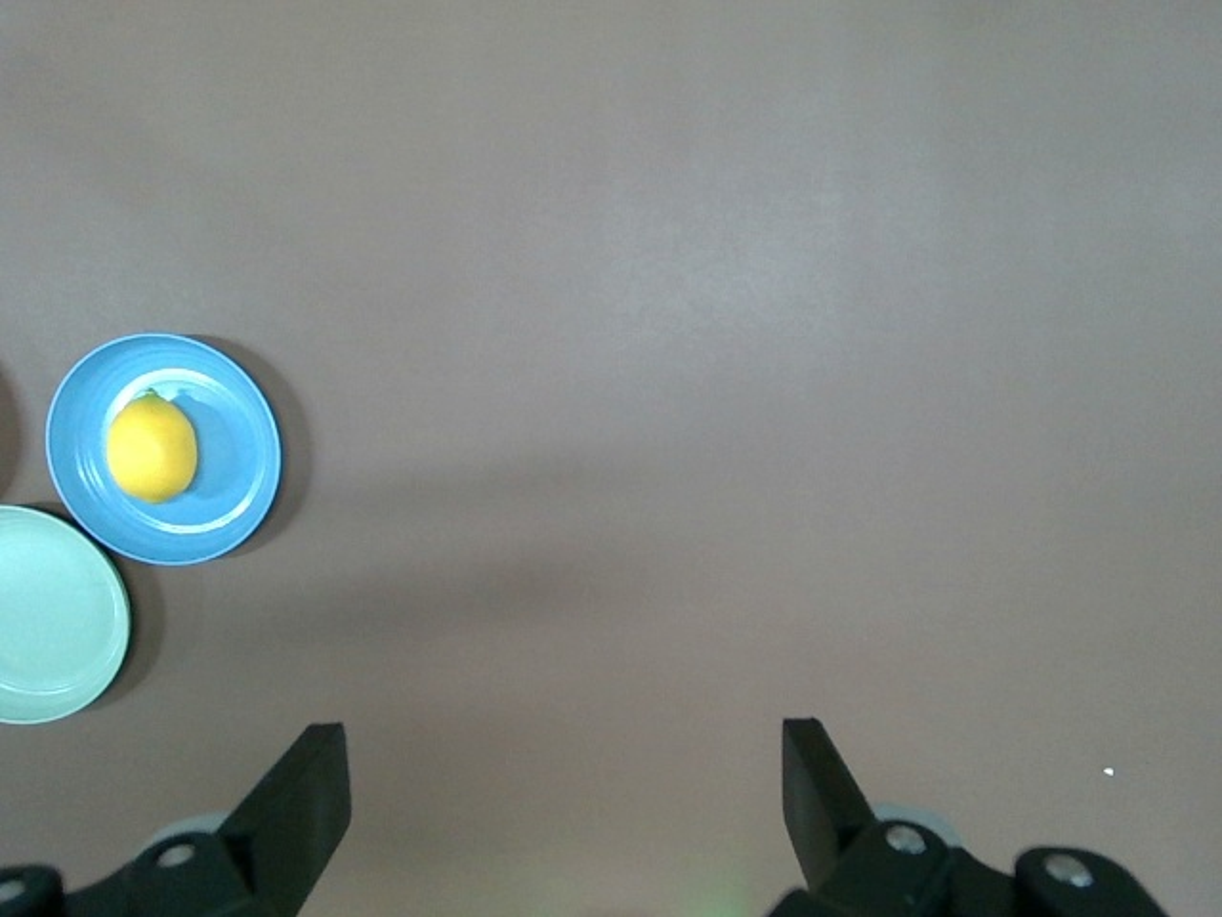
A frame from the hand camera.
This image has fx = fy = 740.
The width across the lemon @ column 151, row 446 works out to eight centimetres.
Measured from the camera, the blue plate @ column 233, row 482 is sixty-three centimetres away.
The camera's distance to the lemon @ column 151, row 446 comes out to fifty-eight centimetres.
